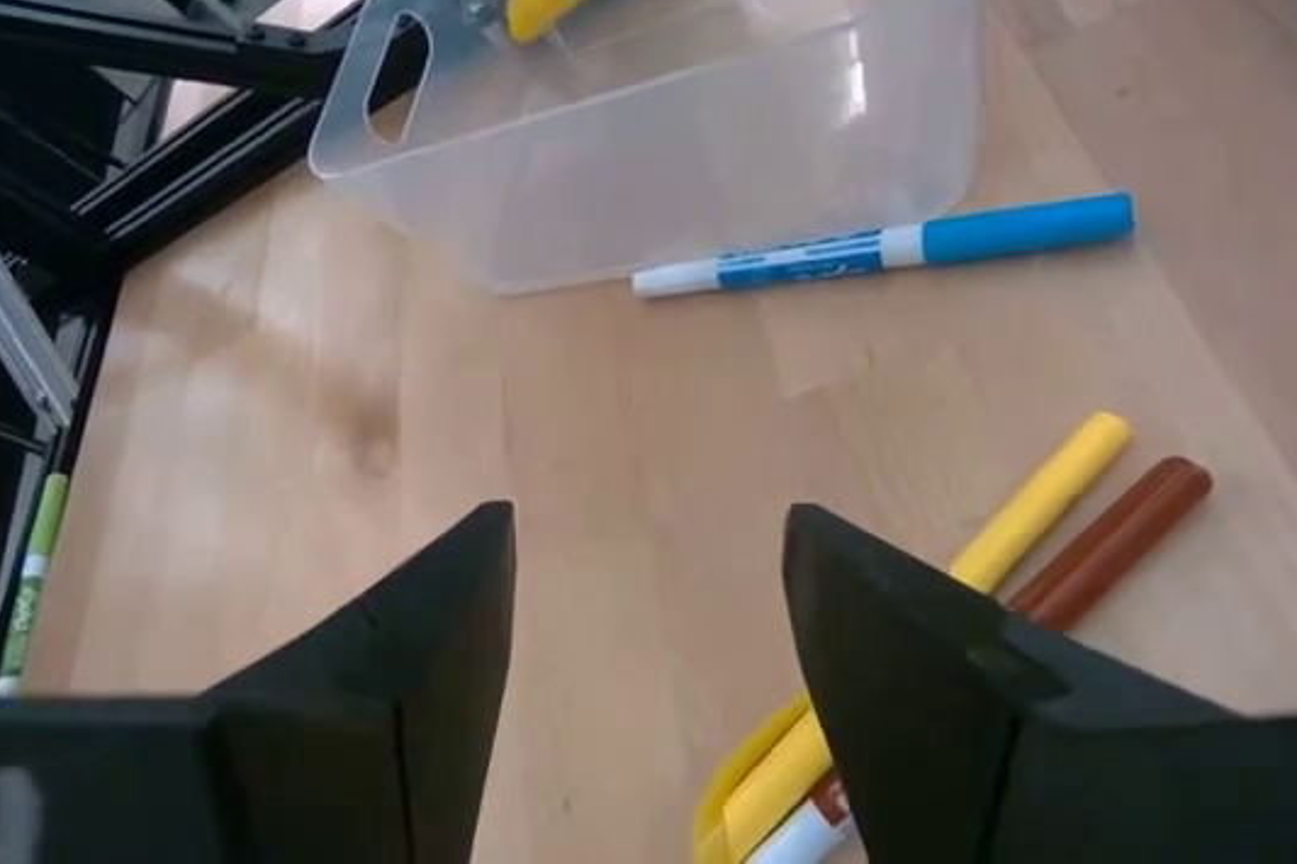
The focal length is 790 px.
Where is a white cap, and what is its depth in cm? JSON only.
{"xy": [682, 278], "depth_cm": 25.1}
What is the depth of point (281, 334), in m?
0.371
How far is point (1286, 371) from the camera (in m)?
0.166
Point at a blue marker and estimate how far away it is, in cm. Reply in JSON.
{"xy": [1088, 220], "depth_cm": 19.1}
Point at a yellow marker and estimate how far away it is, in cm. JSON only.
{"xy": [779, 762], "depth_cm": 17.5}
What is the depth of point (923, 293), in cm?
21.5
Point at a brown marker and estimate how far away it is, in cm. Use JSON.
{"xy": [1137, 522], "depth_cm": 16.2}
